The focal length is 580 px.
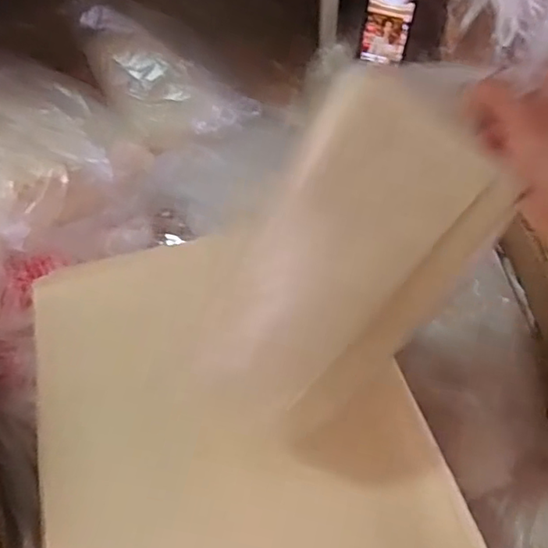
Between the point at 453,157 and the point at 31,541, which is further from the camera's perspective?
the point at 31,541

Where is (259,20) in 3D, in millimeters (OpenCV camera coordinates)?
(-22, -542, 1242)

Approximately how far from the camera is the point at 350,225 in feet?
1.185

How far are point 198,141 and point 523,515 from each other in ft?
2.019

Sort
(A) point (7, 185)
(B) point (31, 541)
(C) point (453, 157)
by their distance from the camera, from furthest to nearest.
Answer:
1. (A) point (7, 185)
2. (B) point (31, 541)
3. (C) point (453, 157)

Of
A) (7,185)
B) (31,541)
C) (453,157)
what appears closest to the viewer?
(453,157)

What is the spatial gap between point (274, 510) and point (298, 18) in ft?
3.402

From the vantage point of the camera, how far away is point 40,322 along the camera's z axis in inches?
24.56

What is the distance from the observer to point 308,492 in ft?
1.650

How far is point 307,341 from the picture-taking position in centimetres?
40.5

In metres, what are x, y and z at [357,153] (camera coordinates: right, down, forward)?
(0.053, -0.073, 0.347)

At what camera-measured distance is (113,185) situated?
763 millimetres

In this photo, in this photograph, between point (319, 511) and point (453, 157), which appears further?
point (319, 511)

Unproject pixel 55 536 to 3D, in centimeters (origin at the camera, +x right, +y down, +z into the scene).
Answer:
(-17.0, 20.9, 49.3)

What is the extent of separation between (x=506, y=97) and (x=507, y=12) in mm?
563

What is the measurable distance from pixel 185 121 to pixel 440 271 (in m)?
0.554

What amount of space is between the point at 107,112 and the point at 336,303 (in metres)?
0.562

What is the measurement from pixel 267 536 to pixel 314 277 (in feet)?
0.793

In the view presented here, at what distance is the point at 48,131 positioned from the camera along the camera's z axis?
2.436ft

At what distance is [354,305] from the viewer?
0.382 meters

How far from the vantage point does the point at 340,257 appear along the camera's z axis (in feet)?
1.221

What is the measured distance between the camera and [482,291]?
667 millimetres
